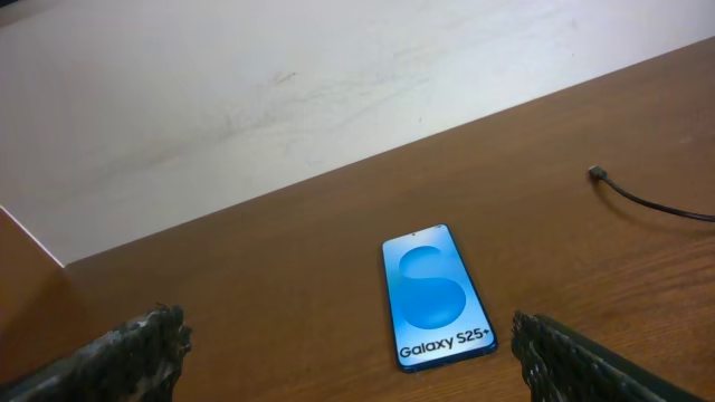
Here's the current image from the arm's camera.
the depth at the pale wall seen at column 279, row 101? 0.575 metres
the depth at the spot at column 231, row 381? 0.318 metres
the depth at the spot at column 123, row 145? 0.587 metres
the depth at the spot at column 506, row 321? 0.279 metres
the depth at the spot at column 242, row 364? 0.329 metres
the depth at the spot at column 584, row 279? 0.287 metres
